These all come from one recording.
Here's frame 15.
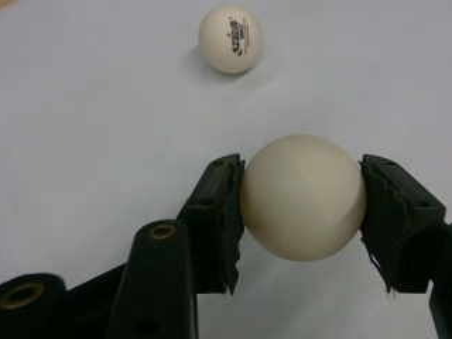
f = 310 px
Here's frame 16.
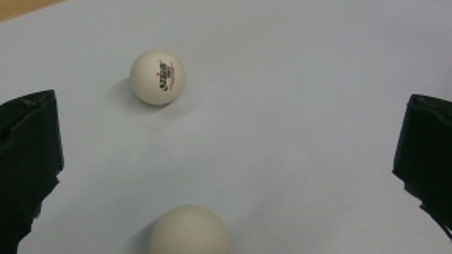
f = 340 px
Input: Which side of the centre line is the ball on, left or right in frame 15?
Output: Right
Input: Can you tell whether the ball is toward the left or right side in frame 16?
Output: Left
